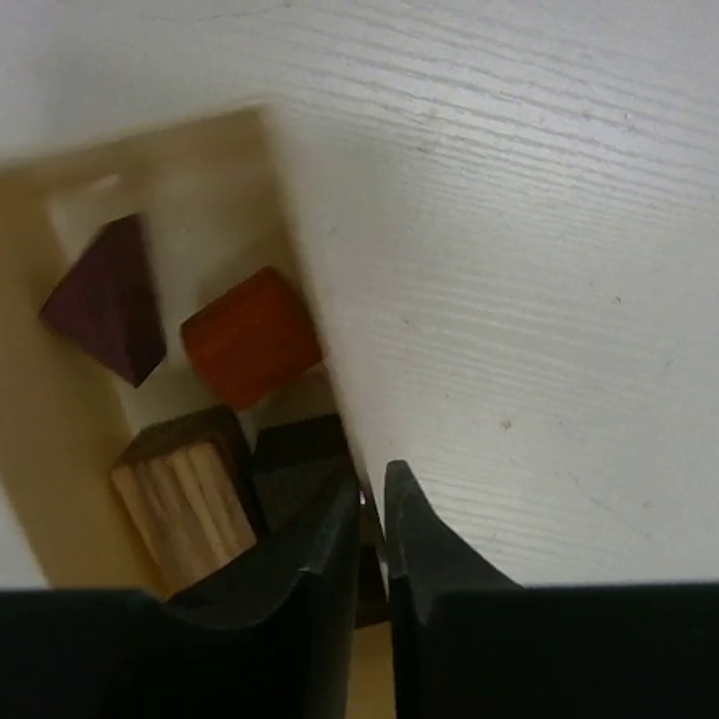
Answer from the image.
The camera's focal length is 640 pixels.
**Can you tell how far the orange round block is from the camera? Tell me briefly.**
Approximately 0.17 m.

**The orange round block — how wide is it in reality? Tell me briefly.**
Around 0.03 m across.

